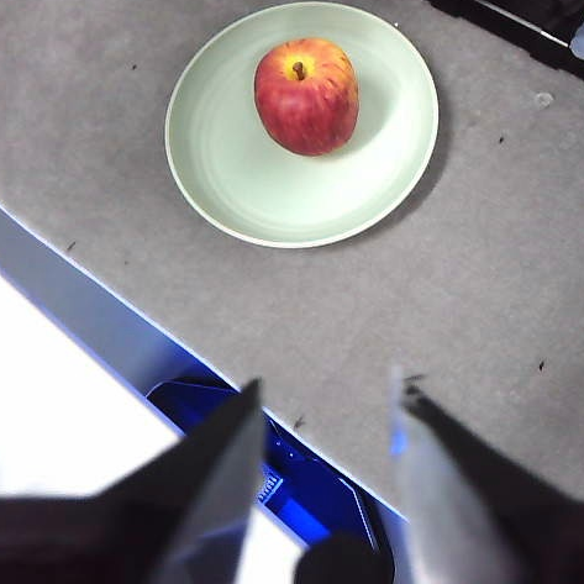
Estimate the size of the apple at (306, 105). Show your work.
Actual span ≈ 7.5 cm
Edge pixels: (306, 38), (306, 154)
Span in pixels = 154 − 38 = 116 px
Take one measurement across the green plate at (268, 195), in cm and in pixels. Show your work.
Actual span ≈ 19.9 cm
Edge pixels: (166, 125), (436, 125)
Span in pixels = 436 − 166 = 270 px
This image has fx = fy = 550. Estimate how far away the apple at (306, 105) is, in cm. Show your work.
Distance = focal length × actual span / span in pixels = 550 × 7.5 / 116 = 35.6 cm
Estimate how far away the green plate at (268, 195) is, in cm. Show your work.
Distance = focal length × actual span / span in pixels = 550 × 19.9 / 270 = 40.5 cm
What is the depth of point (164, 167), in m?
0.435
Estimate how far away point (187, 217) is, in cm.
42.1
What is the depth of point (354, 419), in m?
0.367
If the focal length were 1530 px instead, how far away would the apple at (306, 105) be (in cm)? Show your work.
Distance = focal length × actual span / span in pixels = 1530 × 7.5 / 116 = 98.9 cm
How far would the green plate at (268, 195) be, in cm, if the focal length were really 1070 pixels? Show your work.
Distance = focal length × actual span / span in pixels = 1070 × 19.9 / 270 = 78.9 cm
